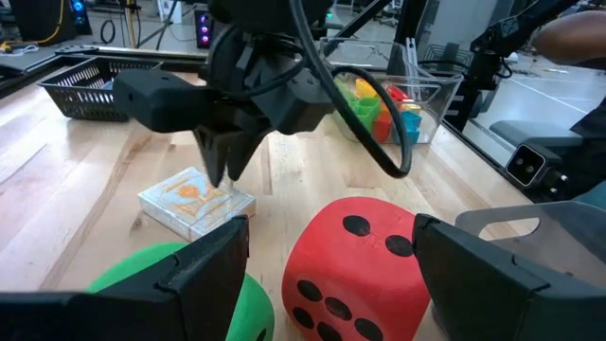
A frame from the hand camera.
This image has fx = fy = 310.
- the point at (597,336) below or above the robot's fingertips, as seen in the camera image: below
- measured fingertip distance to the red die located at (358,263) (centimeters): 6
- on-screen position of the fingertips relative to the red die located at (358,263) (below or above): above
